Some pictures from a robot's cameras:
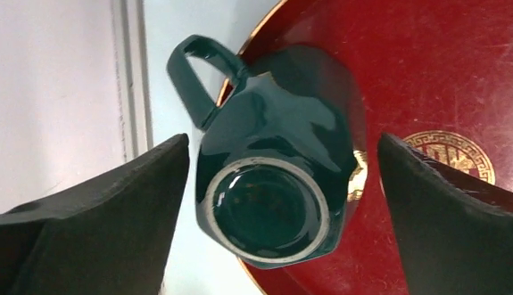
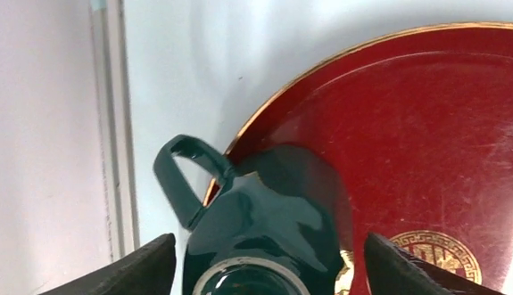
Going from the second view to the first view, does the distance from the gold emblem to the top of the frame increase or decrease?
Decrease.
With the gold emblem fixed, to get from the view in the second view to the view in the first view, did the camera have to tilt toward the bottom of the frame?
Yes.
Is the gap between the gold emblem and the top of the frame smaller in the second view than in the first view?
No.
